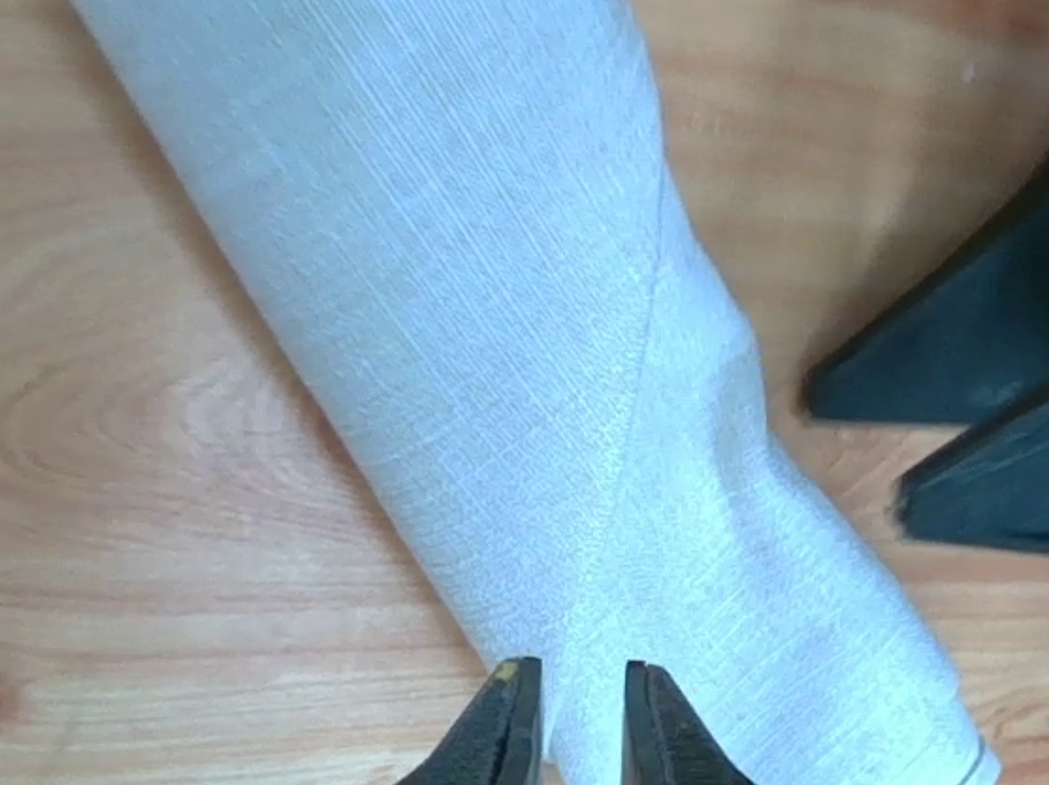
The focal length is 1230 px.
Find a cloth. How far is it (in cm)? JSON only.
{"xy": [496, 330], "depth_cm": 21.1}
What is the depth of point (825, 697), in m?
0.261
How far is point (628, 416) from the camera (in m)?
0.231
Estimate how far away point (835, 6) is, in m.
0.261
